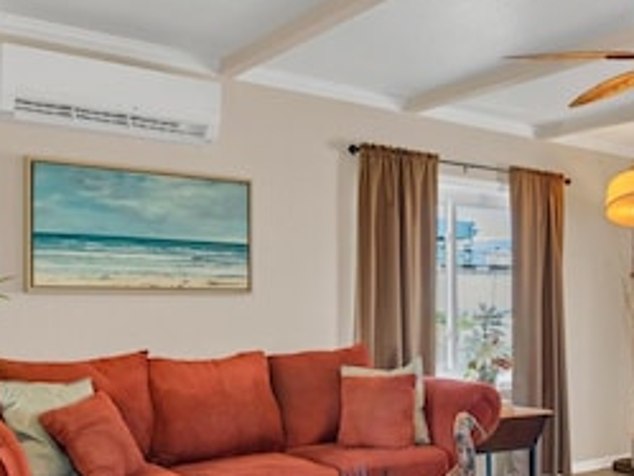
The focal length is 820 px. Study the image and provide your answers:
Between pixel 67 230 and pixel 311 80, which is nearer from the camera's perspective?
pixel 67 230

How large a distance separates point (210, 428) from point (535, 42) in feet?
7.82

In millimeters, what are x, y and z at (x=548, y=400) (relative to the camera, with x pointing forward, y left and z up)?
(5268, -1546, -1087)

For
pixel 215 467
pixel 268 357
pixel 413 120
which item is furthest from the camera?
pixel 413 120

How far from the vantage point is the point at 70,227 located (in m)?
3.91

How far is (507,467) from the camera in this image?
5203mm

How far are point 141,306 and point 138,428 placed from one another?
73 centimetres

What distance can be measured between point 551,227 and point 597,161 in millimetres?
867

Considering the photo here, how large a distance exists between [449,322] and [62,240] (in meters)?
2.59

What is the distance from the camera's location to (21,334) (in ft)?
12.4

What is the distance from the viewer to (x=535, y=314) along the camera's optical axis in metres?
5.32

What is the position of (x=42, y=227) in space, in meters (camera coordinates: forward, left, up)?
(3.85, 1.24, 0.03)

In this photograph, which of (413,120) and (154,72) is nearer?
(154,72)

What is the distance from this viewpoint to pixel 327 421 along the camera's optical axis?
4072 mm

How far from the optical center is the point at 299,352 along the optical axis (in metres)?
4.44

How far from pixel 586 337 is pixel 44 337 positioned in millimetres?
3753

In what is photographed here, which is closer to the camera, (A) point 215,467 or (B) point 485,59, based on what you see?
(A) point 215,467

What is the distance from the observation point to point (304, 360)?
13.8 ft

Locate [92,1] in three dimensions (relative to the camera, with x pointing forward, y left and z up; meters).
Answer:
(3.63, 0.93, 0.98)

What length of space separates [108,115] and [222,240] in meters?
0.85

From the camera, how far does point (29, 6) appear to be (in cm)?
372

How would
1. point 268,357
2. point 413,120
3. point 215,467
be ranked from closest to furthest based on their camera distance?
point 215,467, point 268,357, point 413,120

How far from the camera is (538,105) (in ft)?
17.0
